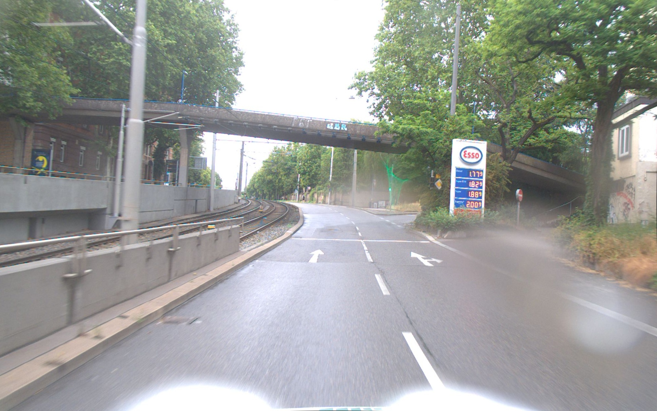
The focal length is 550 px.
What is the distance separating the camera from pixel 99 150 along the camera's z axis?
49.0 meters

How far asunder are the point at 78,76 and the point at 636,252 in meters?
45.0

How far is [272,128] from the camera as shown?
120 feet

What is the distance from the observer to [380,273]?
42.0 ft

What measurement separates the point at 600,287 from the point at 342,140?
27.7 meters

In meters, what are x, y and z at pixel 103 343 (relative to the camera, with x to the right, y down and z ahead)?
(-2.34, 1.37, 5.62)

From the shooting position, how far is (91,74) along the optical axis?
48.4 meters

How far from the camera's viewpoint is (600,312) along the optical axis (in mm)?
8512

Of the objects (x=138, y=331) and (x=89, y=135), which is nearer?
(x=138, y=331)

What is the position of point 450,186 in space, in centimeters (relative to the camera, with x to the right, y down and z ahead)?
(624, -82, 2944)

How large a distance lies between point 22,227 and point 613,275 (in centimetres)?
1941

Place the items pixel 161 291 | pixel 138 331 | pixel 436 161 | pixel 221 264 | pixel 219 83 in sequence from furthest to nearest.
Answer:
1. pixel 219 83
2. pixel 436 161
3. pixel 221 264
4. pixel 161 291
5. pixel 138 331

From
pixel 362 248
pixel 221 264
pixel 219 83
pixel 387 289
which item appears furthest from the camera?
pixel 219 83

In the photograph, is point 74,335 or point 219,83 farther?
point 219,83

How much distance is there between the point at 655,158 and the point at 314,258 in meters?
23.9

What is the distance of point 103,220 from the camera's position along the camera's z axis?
2616 cm

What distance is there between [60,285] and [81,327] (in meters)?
0.53

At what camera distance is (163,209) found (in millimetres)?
34106

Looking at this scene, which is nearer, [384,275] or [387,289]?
[387,289]

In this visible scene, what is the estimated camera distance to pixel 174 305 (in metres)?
7.85

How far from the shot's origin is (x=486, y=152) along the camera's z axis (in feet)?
105

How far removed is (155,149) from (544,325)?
61.4 metres

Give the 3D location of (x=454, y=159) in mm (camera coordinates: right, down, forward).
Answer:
(6216, -2096, 28375)
